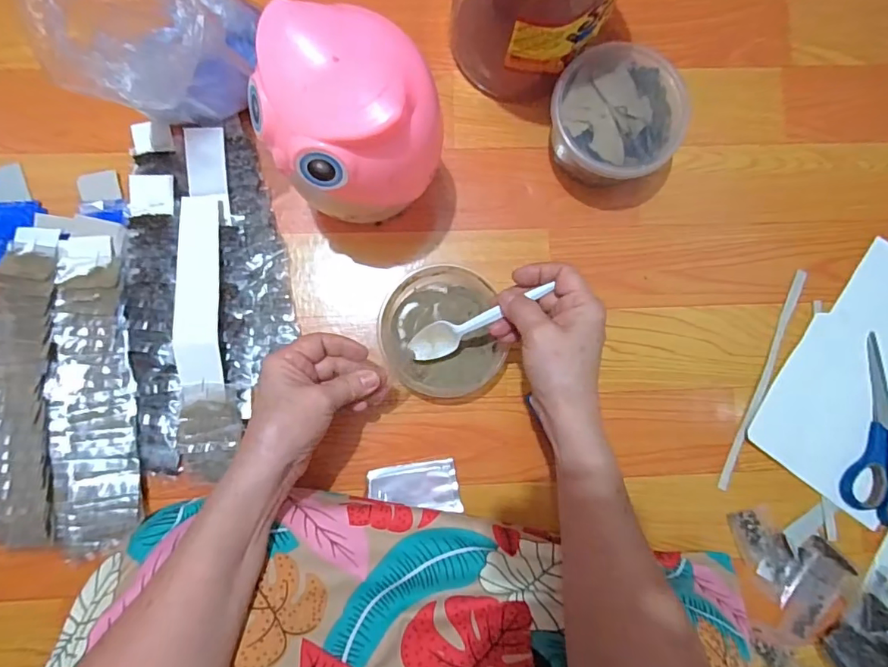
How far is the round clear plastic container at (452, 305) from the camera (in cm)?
45.6
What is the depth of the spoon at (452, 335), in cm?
41.4
